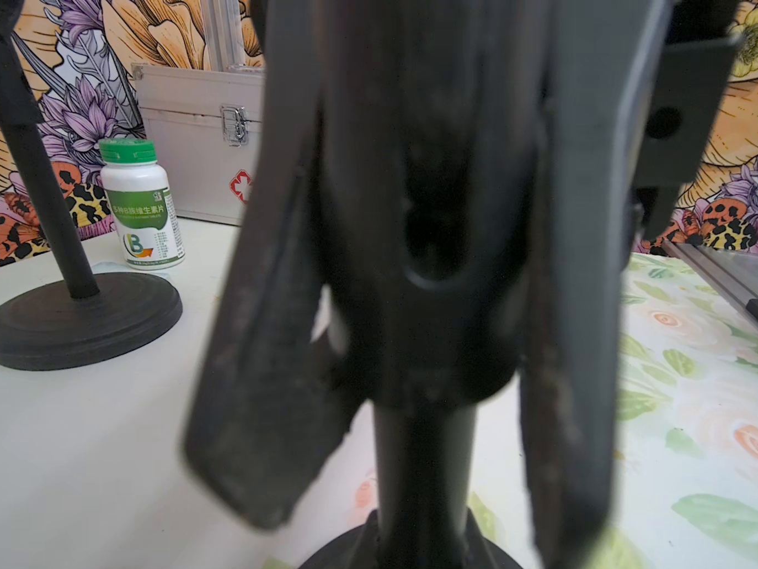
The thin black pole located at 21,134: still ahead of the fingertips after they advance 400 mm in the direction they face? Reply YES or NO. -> NO
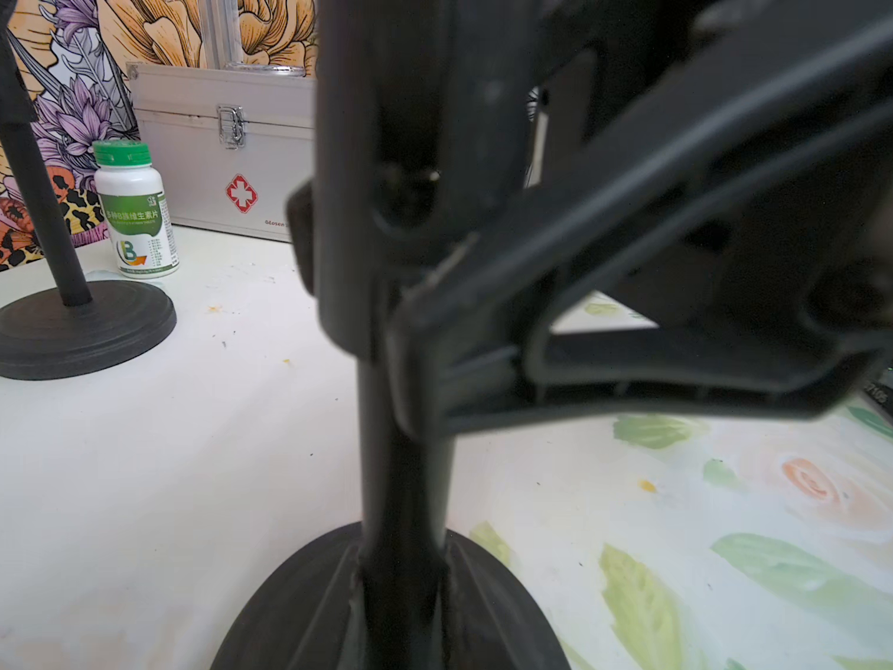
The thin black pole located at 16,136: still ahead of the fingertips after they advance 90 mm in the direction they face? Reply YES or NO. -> YES
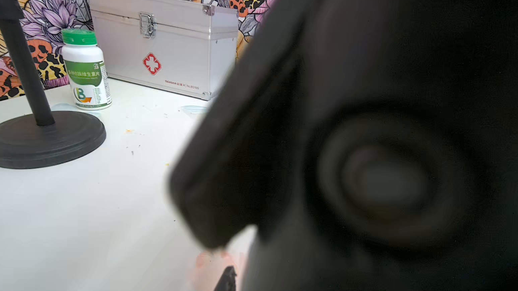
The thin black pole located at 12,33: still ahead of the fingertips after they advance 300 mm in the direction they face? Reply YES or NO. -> NO
